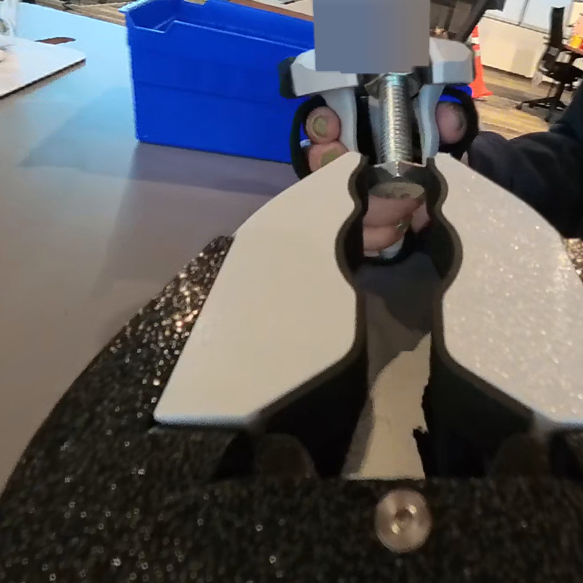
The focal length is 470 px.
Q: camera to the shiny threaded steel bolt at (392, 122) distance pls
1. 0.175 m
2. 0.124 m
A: 2.
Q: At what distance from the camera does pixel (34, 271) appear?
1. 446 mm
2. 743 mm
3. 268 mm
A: 3.
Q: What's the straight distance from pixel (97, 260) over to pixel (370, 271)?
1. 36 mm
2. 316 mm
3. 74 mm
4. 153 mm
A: 4.
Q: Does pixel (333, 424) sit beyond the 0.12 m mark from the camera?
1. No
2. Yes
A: 1.
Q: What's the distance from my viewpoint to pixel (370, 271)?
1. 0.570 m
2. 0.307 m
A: 2.
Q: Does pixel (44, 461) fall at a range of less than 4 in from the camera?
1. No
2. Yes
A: 2.
